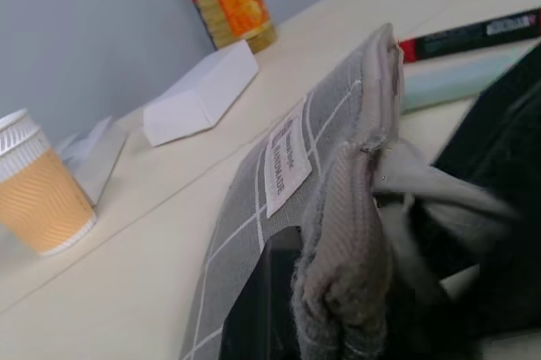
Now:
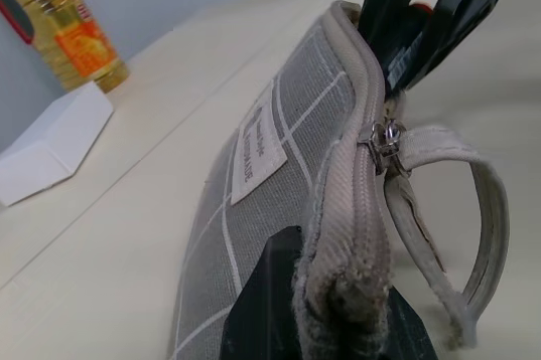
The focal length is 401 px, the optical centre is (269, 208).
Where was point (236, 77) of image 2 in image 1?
hidden
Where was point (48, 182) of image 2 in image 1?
[191, 130]
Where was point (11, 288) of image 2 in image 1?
[147, 219]
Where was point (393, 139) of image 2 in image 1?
moved
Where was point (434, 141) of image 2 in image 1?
moved
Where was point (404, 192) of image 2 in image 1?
on the gripper
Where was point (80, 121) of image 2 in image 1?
[227, 76]
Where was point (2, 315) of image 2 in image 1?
[137, 241]
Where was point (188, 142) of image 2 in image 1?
hidden
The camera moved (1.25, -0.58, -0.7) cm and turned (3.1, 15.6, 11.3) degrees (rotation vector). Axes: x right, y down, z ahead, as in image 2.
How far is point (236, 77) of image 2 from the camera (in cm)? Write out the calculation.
Same point in image 1: hidden, so can't triangulate
Depth by eye ≈ 39.0 cm
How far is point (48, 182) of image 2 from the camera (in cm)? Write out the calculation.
Same point in image 1: (191, 130)
Lens distortion: small
Corrected for the turn = (191, 130) rotated by (-3.1, -15.6, -11.3) degrees = (56, 175)
Shift in x = 56 - 48 = 8 px, too small to triangulate
Depth by eye ≈ 37.4 cm
